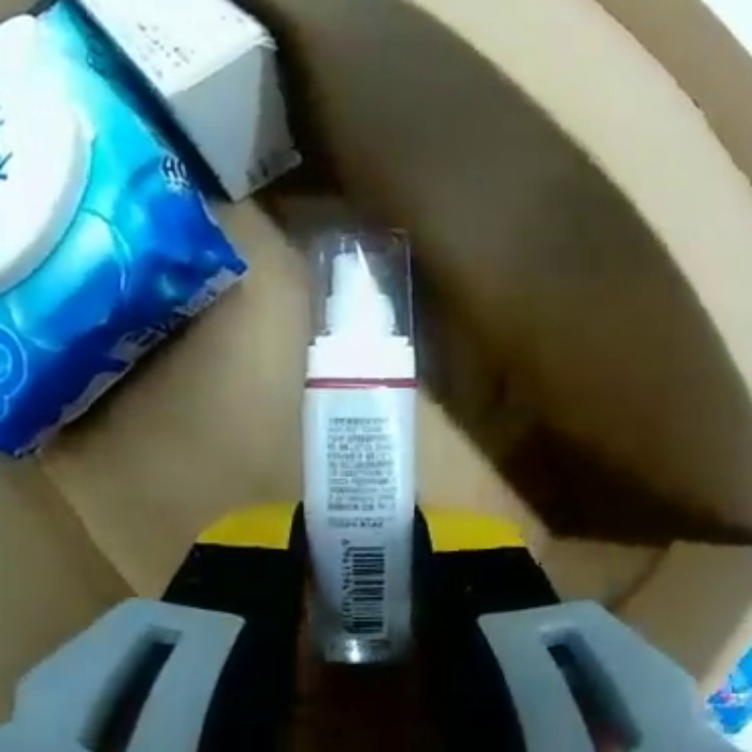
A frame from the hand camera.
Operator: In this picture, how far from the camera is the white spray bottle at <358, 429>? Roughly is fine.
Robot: About 0.10m.
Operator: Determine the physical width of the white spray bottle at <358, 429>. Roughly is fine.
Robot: About 0.03m.
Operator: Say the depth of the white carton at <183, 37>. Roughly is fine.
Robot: About 0.07m.
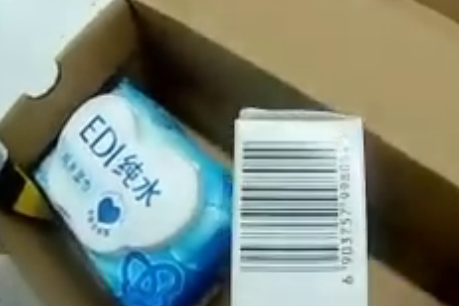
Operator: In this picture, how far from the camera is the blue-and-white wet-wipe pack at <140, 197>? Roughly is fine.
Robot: About 0.20m.
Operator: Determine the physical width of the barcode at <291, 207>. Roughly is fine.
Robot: About 0.02m.
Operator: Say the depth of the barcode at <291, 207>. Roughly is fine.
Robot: About 0.08m.
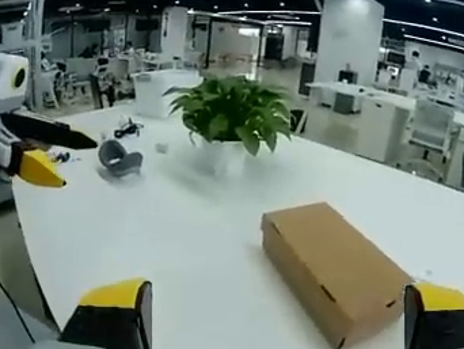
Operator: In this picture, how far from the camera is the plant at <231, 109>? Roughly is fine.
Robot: About 0.79m.
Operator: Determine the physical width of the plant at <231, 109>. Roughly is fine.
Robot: About 0.20m.
